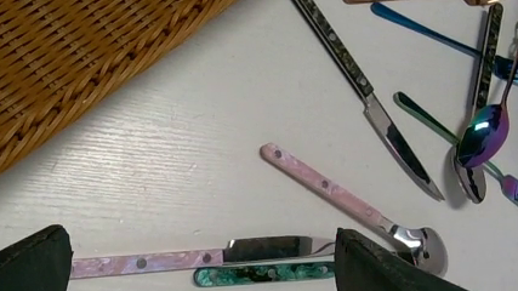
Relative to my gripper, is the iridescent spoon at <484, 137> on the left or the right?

right

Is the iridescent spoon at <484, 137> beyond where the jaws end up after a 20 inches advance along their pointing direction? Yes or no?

no

